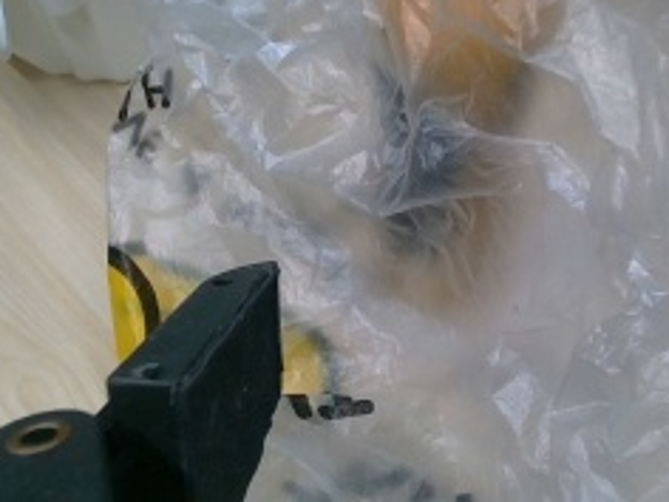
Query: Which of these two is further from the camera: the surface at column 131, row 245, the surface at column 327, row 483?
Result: The surface at column 131, row 245 sits farther back.
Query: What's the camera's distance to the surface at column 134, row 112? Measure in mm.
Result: It's roughly 252 mm from the lens.
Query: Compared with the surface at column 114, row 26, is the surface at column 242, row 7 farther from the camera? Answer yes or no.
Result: no
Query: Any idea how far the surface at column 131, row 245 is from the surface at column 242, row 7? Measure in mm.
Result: 96 mm
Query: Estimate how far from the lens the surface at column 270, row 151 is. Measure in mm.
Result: It's about 230 mm away.
